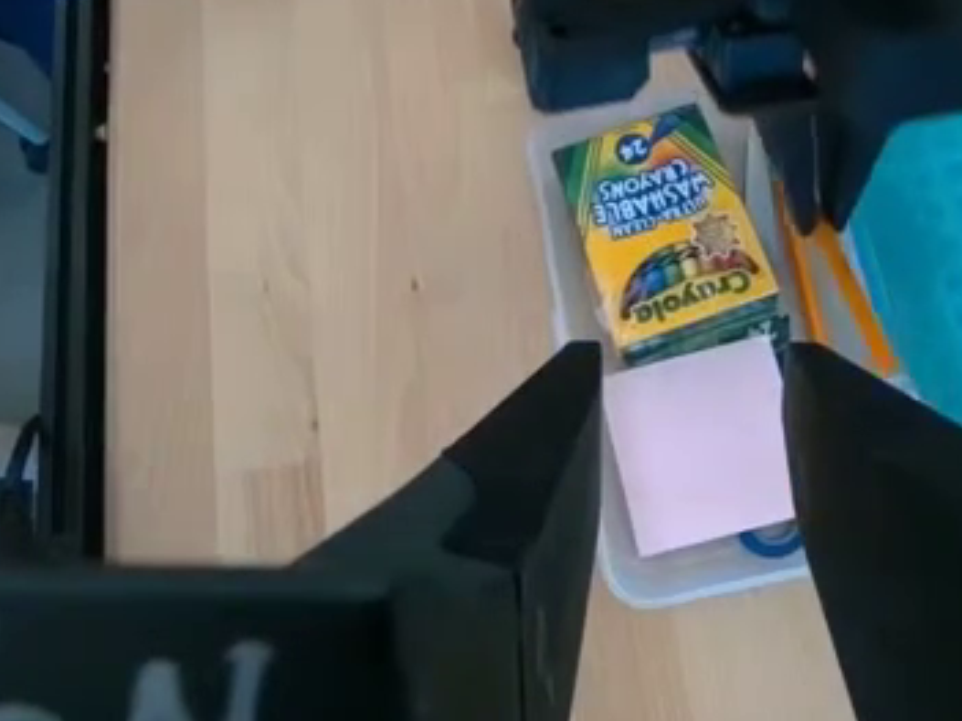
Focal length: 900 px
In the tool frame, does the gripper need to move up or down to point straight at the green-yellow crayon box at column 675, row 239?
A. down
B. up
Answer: A
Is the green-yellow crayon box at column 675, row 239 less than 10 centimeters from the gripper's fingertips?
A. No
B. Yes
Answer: A
